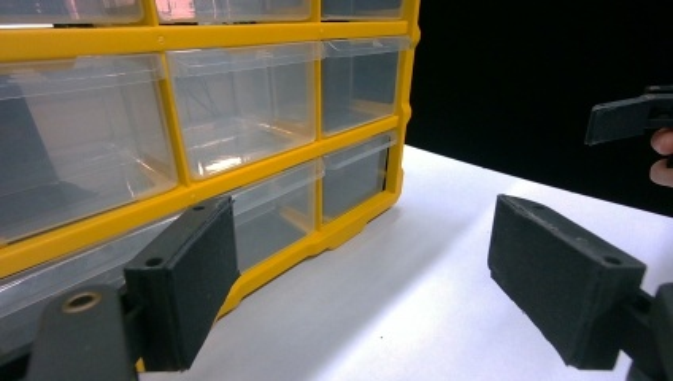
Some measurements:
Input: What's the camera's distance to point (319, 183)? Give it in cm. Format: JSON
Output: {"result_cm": 31.9}
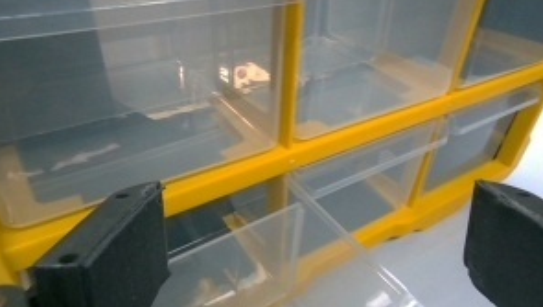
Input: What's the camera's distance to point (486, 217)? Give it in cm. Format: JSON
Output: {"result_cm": 8.9}
